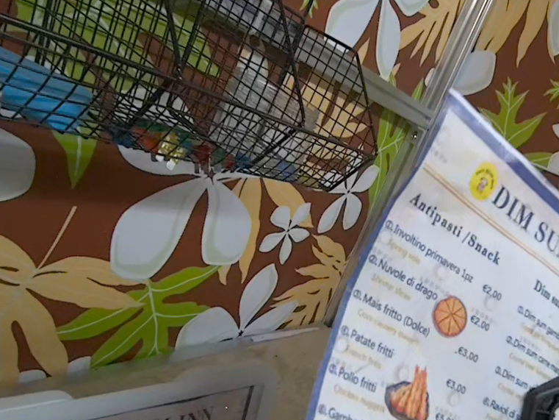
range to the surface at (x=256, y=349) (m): 0.735
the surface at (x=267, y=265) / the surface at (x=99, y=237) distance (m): 0.257
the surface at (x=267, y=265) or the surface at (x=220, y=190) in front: surface at (x=220, y=190)
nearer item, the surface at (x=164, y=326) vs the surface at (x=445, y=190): surface at (x=445, y=190)
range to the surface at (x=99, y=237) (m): 0.557
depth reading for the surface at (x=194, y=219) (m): 0.626
